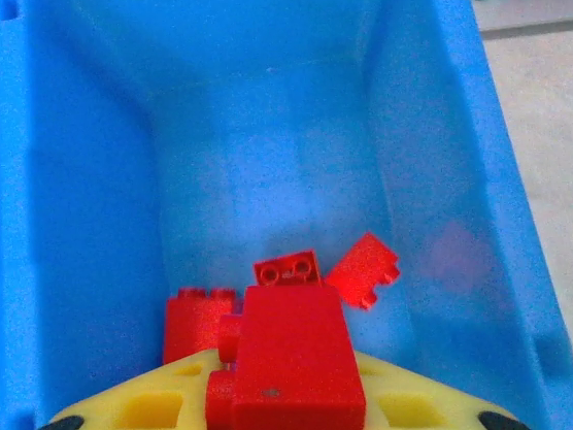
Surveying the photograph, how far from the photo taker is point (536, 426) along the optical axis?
0.344 ft

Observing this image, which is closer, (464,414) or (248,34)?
(464,414)

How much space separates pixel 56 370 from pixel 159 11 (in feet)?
0.477

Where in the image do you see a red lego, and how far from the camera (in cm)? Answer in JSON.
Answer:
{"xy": [293, 366], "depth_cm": 6.6}

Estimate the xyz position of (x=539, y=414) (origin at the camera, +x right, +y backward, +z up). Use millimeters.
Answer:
(64, -103, -50)

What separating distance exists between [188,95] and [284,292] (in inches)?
7.15

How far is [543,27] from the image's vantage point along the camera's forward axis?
253 millimetres

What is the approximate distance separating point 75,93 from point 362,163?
0.472 feet

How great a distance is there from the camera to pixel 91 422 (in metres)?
0.060

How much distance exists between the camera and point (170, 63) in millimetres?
209

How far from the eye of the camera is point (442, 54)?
0.406ft

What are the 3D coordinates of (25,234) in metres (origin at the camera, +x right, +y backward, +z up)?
(-0.077, -0.116, -0.006)

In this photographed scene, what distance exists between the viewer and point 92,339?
0.452ft

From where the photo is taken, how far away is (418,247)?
178mm

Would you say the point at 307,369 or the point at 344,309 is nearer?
the point at 307,369

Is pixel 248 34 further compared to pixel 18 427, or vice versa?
pixel 248 34

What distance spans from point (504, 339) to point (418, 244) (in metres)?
0.067

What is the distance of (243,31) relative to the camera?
19.5cm
